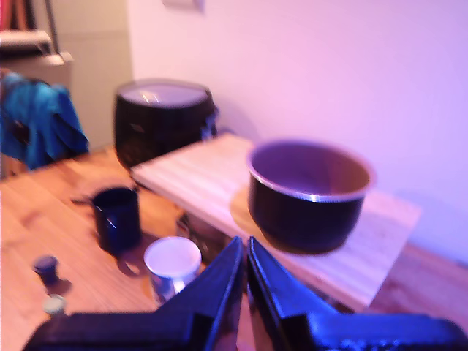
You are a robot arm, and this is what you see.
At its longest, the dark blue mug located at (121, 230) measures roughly 12.3cm.
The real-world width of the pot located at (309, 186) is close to 15.4cm.
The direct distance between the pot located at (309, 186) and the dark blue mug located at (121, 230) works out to 34.6cm.
